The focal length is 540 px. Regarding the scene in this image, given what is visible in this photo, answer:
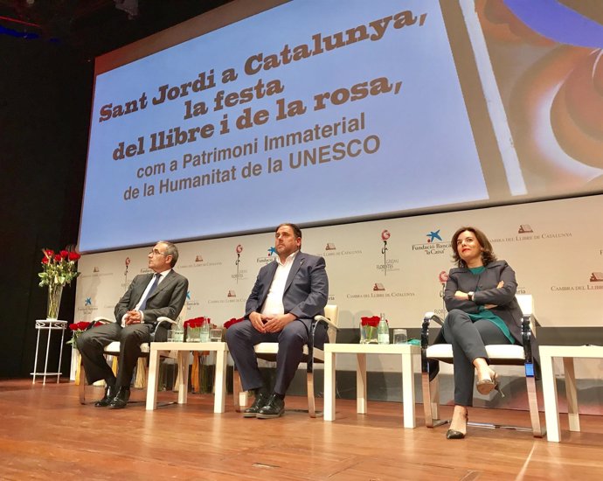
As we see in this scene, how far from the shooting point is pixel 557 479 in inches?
61.8

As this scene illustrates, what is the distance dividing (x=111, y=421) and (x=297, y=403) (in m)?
1.47

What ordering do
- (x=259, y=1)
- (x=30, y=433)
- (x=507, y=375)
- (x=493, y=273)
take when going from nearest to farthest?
(x=30, y=433) < (x=493, y=273) < (x=507, y=375) < (x=259, y=1)

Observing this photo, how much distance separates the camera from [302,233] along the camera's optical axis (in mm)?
4500

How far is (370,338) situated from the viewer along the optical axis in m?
3.11

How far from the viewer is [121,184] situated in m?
5.68

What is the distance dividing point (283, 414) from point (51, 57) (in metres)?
5.35

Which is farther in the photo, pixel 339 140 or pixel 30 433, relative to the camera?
pixel 339 140

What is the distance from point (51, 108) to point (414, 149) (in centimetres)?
449

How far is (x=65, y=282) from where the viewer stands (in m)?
5.62

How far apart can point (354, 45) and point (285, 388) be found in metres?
2.86

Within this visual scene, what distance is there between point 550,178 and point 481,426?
1.72m

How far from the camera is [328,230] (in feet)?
14.3

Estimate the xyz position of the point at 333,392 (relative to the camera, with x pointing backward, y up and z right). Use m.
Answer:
(-3.05, -0.85, 0.18)

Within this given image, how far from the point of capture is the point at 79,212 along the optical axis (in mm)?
6289

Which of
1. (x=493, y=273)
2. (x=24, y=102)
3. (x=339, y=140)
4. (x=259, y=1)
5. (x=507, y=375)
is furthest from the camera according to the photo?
(x=24, y=102)

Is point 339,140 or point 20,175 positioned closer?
point 339,140

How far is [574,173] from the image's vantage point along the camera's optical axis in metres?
3.48

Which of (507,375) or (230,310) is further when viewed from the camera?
(230,310)

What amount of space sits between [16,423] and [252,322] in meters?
1.33

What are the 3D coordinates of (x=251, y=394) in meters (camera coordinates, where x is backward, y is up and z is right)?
(-4.25, -1.20, -0.39)

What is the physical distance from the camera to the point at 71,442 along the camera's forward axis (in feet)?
6.79

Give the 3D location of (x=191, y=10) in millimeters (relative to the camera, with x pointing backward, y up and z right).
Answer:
(-5707, 2413, -1149)
